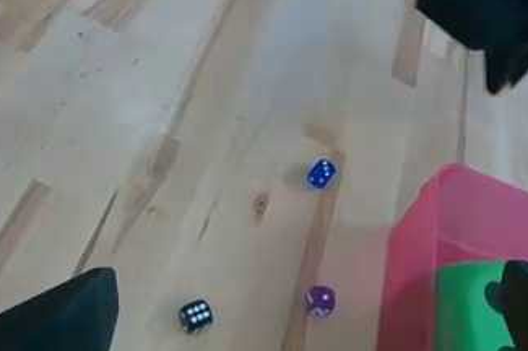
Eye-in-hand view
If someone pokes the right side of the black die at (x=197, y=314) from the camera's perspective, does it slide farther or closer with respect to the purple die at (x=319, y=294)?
farther
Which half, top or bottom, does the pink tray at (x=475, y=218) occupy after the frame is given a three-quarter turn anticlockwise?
bottom
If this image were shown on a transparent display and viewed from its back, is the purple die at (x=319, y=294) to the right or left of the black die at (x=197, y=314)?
left
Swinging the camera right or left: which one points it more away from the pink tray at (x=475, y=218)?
left
